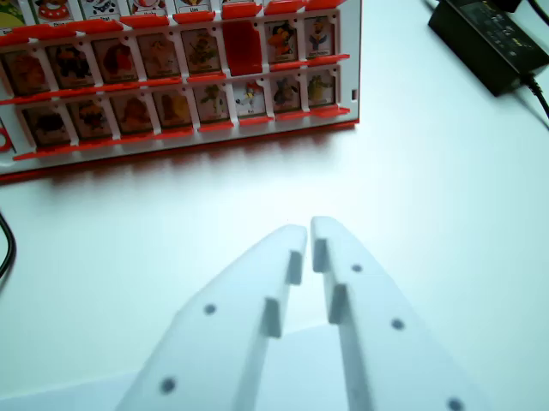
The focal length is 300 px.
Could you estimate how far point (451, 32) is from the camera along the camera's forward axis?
0.323 m

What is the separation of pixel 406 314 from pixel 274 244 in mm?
37

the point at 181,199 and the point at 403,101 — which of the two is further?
the point at 403,101

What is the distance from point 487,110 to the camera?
0.970 ft

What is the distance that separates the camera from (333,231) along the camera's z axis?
90 millimetres

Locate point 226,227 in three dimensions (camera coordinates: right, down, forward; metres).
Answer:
(-0.039, 0.024, 0.229)

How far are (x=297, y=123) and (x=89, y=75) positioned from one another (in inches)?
6.32

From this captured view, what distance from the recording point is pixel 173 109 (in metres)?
0.239

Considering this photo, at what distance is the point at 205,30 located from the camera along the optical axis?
8.72 inches

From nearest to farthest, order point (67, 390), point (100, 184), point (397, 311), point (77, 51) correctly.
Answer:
point (397, 311) → point (67, 390) → point (77, 51) → point (100, 184)

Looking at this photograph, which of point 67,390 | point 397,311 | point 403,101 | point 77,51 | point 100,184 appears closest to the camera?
point 397,311

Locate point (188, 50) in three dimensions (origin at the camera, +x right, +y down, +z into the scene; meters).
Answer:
(-0.068, -0.112, 0.227)

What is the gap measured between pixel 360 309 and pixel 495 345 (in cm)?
20.7

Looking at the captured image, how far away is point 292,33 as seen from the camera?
23.5cm

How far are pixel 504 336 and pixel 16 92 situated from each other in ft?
1.266

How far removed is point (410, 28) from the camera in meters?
0.338

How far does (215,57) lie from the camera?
0.232m

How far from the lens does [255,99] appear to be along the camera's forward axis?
248 mm

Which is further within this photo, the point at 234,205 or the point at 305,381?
the point at 234,205

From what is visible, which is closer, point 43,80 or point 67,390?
point 67,390

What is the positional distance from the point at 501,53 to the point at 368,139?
0.160 metres

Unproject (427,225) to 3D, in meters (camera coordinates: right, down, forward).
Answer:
(0.121, 0.023, 0.241)

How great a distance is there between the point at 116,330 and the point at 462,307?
9.41 inches
